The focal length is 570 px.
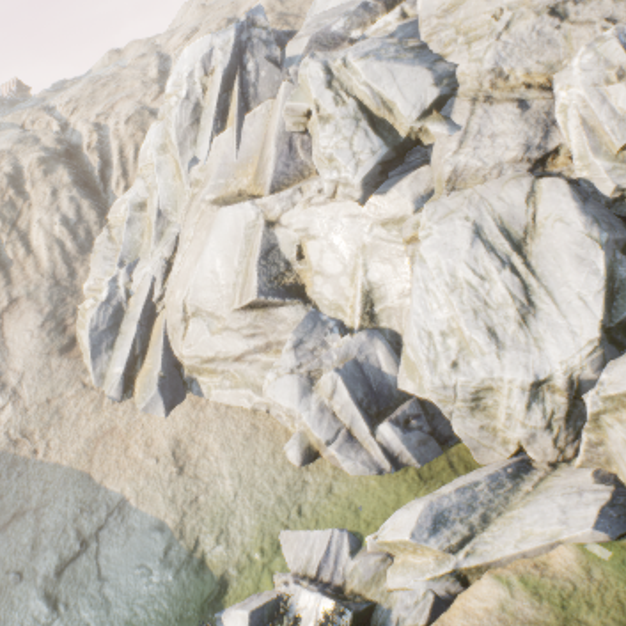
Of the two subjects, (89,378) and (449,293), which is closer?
(449,293)

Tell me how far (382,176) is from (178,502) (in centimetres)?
1152

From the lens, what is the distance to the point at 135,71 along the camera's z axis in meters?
43.2

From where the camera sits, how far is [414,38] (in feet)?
62.6

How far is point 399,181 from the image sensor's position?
699 inches

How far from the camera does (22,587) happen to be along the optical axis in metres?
15.9

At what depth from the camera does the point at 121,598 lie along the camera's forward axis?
15.0 metres

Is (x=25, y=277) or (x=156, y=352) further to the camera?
(x=25, y=277)

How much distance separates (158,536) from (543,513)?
9657 millimetres

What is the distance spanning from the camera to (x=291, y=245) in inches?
755

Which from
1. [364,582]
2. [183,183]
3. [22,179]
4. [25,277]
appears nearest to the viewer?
[364,582]

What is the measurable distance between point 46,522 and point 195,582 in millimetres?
5975

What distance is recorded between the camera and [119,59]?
5680 cm

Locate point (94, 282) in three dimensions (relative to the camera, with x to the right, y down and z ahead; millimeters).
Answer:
(-10432, -1442, 25684)

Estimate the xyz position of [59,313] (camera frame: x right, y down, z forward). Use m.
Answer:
(-11.79, 0.01, 24.88)

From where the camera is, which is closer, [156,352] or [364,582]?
[364,582]

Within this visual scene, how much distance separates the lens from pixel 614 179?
46.6 ft

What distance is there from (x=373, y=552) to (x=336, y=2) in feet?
79.9

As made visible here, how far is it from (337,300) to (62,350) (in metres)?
12.7

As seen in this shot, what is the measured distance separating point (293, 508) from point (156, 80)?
114 ft

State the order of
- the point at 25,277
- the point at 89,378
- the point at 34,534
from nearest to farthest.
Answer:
the point at 34,534, the point at 89,378, the point at 25,277

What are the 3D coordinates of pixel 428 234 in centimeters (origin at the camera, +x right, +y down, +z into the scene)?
(302, -224, 1622)

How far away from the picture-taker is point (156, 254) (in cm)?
2363
